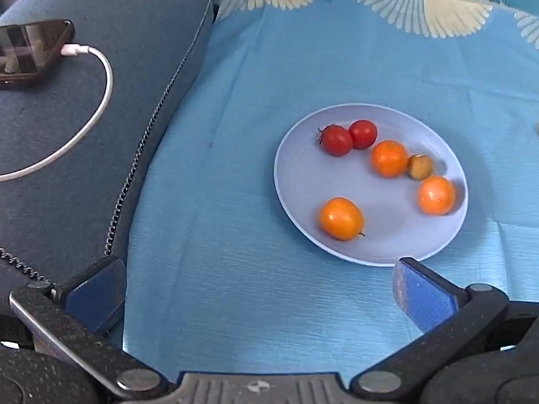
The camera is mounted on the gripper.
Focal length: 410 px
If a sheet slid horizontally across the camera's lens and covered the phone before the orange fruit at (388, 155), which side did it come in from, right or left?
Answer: left
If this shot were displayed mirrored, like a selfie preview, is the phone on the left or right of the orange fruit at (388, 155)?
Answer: right
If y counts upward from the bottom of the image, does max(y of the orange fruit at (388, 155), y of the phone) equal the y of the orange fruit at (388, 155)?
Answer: no
